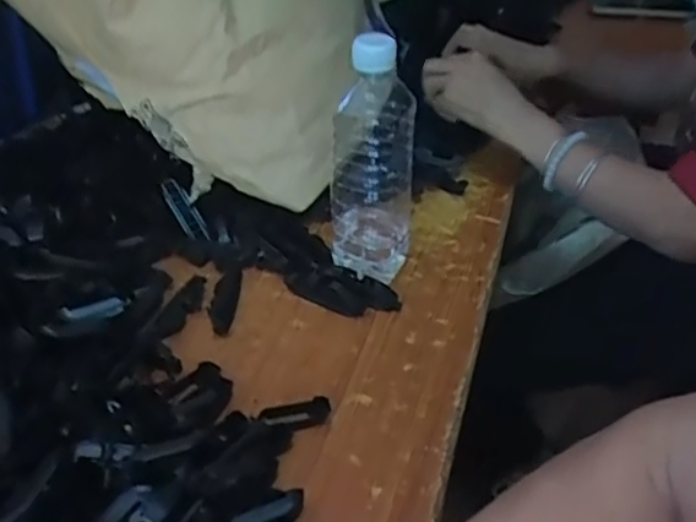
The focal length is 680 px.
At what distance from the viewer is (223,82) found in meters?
0.624

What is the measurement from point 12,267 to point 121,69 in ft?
0.665

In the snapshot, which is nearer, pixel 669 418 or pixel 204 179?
pixel 669 418

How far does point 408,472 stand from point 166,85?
1.278 feet

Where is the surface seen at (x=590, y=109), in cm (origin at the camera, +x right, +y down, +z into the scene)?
(34.2, -21.4, 96.6)

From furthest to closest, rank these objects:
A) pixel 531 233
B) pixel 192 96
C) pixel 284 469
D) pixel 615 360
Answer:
pixel 531 233
pixel 615 360
pixel 192 96
pixel 284 469

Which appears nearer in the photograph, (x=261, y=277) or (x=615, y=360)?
(x=261, y=277)

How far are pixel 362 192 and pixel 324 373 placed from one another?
0.149m

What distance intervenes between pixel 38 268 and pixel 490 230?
41.4 cm

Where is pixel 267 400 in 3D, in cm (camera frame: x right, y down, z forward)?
(-6.0, 10.5, 51.4)

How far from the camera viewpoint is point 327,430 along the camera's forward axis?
488 mm

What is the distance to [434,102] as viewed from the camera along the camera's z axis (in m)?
0.777

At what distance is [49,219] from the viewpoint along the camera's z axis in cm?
56.6

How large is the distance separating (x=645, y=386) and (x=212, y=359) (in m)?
0.534

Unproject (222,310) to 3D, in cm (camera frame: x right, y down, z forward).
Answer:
(-10.7, 4.2, 58.0)

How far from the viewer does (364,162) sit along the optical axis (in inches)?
21.24

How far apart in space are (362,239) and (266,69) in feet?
0.603

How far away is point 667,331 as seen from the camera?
723mm

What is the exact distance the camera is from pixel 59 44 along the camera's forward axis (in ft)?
2.075

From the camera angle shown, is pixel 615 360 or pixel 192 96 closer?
pixel 192 96

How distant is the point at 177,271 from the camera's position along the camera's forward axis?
0.637m

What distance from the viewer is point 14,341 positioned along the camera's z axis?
0.499 meters

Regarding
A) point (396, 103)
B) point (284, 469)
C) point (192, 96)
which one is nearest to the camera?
point (284, 469)
